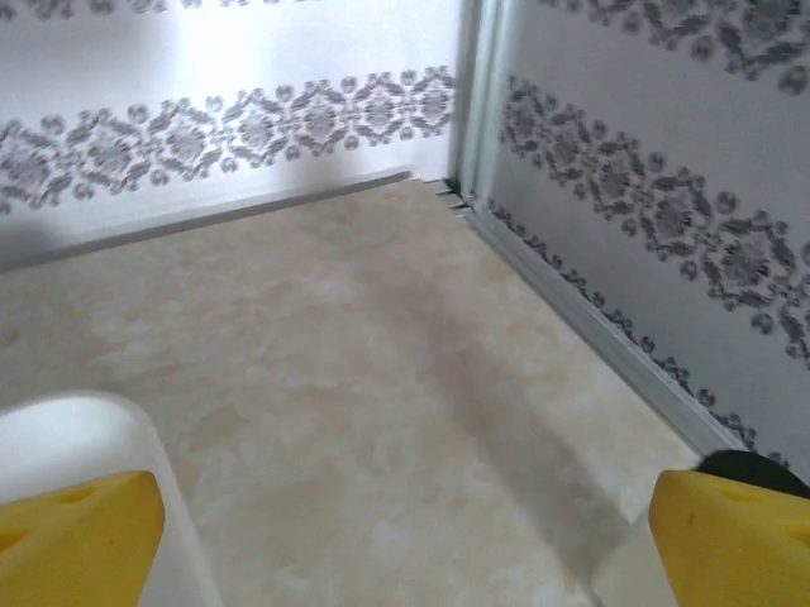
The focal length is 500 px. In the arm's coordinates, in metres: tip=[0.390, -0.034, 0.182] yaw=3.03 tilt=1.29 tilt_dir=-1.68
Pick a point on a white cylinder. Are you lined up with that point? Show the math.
White cylinder: pixel (760, 469)
Spot straight below the gripper: below the image
Error right in the image ≈ 0.122 m
Error up in the image ≈ 0.044 m
Image right, in the arm's axes = (cos(yaw), sin(yaw)) = (cos(3.03), sin(3.03)) = (-0.994, 0.111)
Image up, in the arm's axes = (-sin(yaw), cos(yaw)) = (-0.111, -0.994)
Move = error right * image right + error up * image up = 0.122 * (-0.994, 0.111) + 0.044 * (-0.111, -0.994) = (-0.126, -0.030) m
Goal = tip + move = (0.390, -0.034) + (-0.126, -0.030) = (0.264, -0.064) m
Distance to move = sqrt((-0.126)^2 + (-0.030)^2) = 0.130 m
Lined up (within 0.02 m)? 0.130 >= 0.02, so no
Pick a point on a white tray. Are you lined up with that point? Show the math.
White tray: pixel (76, 431)
Spot straight below the gripper: below the image
Error right in the image ≈ -0.157 m
Error up in the image ≈ 0.090 m
Image right, in the arm's axes = (cos(yaw), sin(yaw)) = (cos(3.03), sin(3.03)) = (-0.994, 0.111)
Image up, in the arm's axes = (-sin(yaw), cos(yaw)) = (-0.111, -0.994)
Move = error right * image right + error up * image up = -0.157 * (-0.994, 0.111) + 0.090 * (-0.111, -0.994) = (0.146, -0.107) m
Goal = tip + move = (0.390, -0.034) + (0.146, -0.107) = (0.536, -0.141) m
Distance to move = sqrt(0.146^2 + (-0.107)^2) = 0.181 m
Lined up (within 0.02 m)? 0.181 >= 0.02, so no
